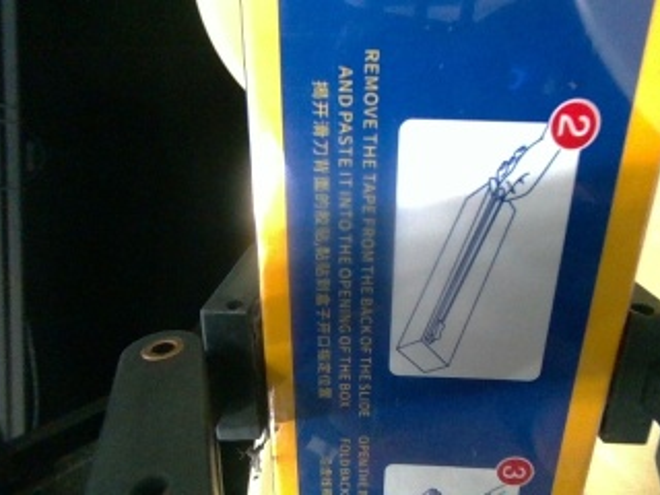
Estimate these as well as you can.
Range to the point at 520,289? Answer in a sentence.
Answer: The camera is separated from the point at 520,289 by 6.6 cm.
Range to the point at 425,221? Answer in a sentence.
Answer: The camera is separated from the point at 425,221 by 6.5 cm.
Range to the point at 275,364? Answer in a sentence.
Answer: The camera is separated from the point at 275,364 by 7.5 cm.
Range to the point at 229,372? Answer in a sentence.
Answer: The camera is separated from the point at 229,372 by 7.8 cm.
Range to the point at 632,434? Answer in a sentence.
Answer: The camera is separated from the point at 632,434 by 7.3 cm.
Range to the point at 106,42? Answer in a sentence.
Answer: The camera is separated from the point at 106,42 by 73.2 cm.
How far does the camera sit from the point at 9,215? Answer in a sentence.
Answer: From where the picture was taken, the point at 9,215 is about 71.2 cm away.
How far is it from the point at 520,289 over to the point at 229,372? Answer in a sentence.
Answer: A string stretched from the point at 520,289 to the point at 229,372 would measure 5.0 cm.
